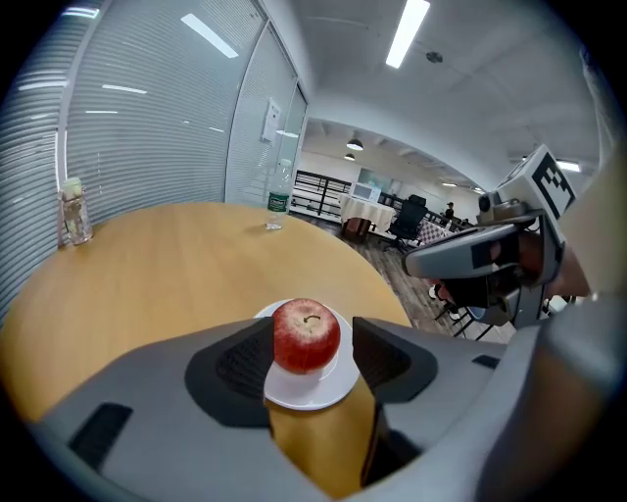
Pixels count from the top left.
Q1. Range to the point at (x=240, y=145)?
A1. 105.3cm

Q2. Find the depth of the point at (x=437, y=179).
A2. 346.3cm

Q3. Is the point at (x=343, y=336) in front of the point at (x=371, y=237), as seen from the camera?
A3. yes

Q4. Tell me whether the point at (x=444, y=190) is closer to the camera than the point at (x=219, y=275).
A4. no

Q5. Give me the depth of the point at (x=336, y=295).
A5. 27.6cm

